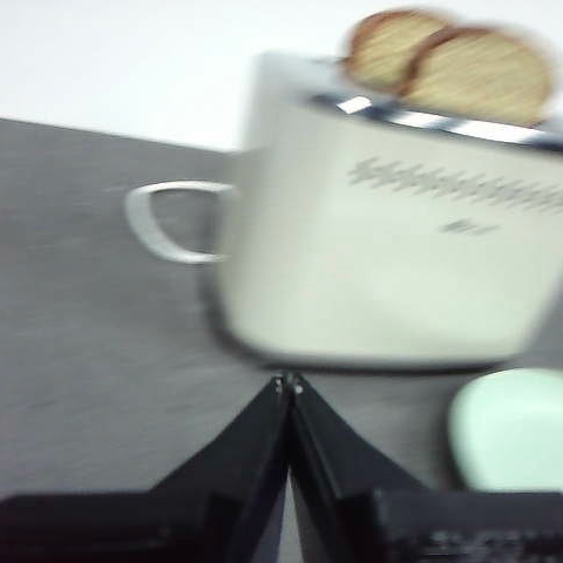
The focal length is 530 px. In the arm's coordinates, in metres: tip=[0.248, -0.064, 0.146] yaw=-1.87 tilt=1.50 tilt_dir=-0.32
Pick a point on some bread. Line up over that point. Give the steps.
Bread: at (479, 73)
Where the gripper would land: below the picture
Gap right in the picture ≈ 0.090 m
Gap up in the picture ≈ 0.217 m
Picture right, in the arm's axes = (cos(yaw), sin(yaw)) = (cos(-1.87), sin(-1.87)) = (-0.295, -0.956)
Picture up, in the arm's axes = (-sin(yaw), cos(yaw)) = (0.956, -0.295)
Move = gap right × picture right + gap up × picture up = 0.090 × (-0.295, -0.956) + 0.217 × (0.956, -0.295) = (0.181, -0.150) m
New position = tip + move = (0.248, -0.064) + (0.181, -0.150) = (0.429, -0.214) m
Distance to move = √(0.181² + (-0.150)²) = 0.235 m
Already lined up (within 0.02 m)? 0.235 ≥ 0.02, so no
